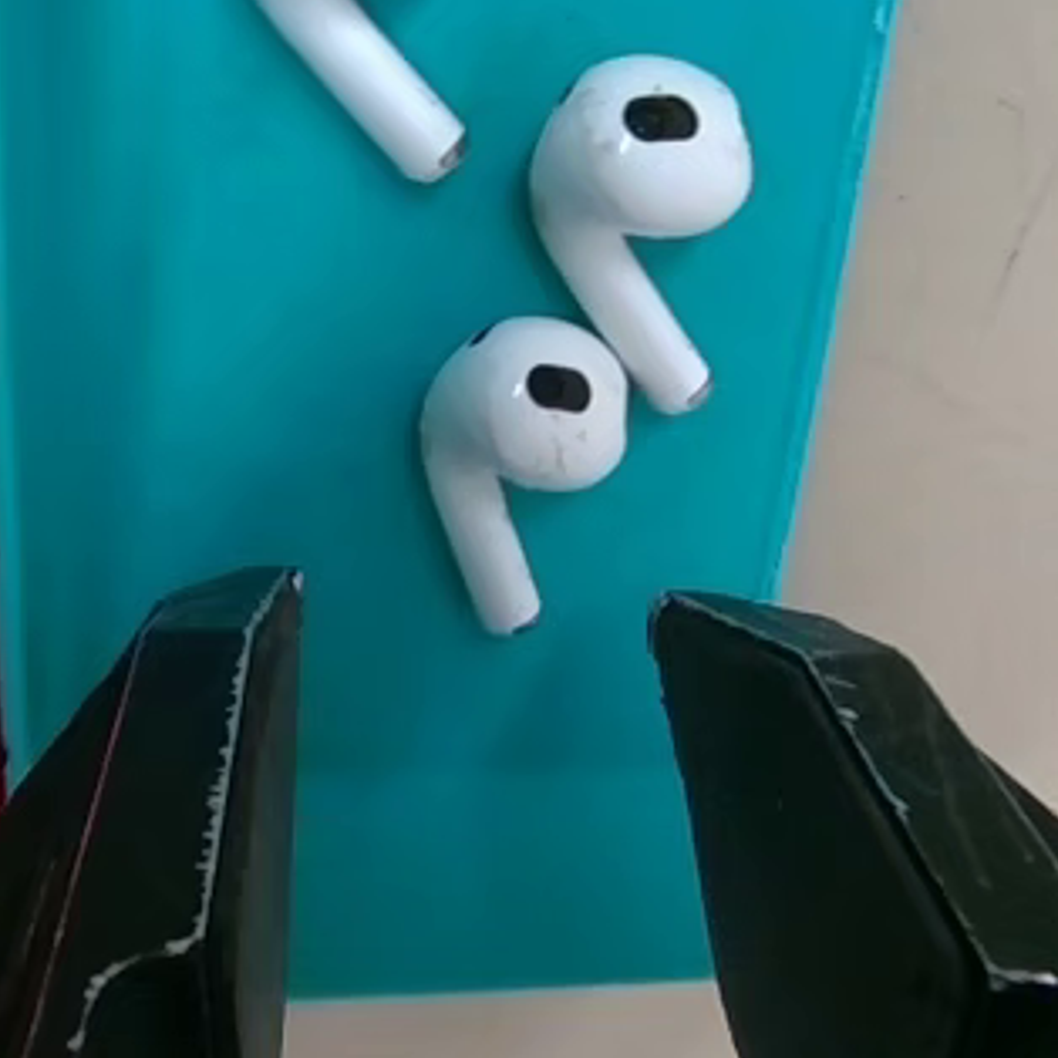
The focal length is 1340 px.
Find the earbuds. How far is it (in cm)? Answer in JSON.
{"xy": [510, 426], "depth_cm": 10.6}
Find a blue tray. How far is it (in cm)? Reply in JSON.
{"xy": [139, 244], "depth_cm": 10.6}
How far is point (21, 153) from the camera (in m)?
0.10
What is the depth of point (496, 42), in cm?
10.3
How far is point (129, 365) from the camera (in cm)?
11.0
